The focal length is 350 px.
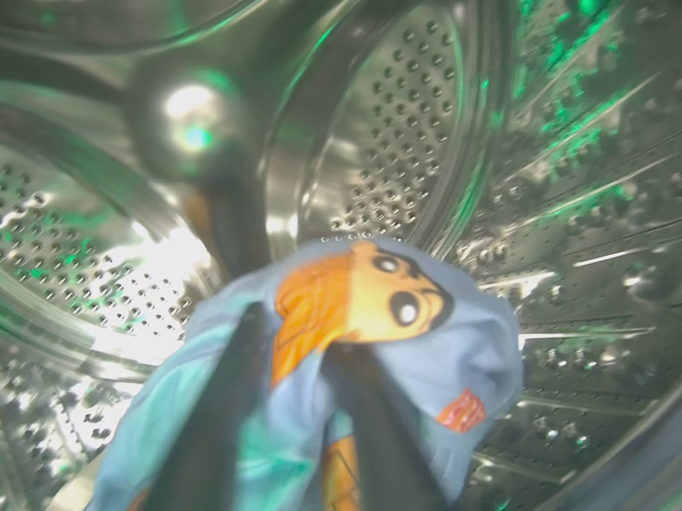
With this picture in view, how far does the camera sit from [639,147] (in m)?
0.204

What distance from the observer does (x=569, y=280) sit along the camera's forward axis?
235 mm

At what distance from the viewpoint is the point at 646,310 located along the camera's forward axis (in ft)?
0.640

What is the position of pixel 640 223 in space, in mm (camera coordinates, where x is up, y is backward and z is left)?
(18, -203, -162)

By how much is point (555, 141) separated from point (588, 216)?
0.057m

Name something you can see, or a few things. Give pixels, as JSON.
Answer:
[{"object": "clothes", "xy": [461, 348]}]

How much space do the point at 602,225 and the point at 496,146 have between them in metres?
0.095

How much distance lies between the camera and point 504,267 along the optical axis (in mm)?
278

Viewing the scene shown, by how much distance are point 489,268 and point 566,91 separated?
132 mm

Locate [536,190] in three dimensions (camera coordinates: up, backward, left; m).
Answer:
(0.046, -0.259, -0.136)

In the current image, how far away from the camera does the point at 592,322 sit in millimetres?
219

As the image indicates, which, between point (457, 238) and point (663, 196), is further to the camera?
point (457, 238)

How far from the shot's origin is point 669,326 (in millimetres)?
184

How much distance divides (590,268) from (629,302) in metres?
0.029

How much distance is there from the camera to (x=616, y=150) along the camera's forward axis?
0.707 ft

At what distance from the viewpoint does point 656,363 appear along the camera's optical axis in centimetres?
18.6
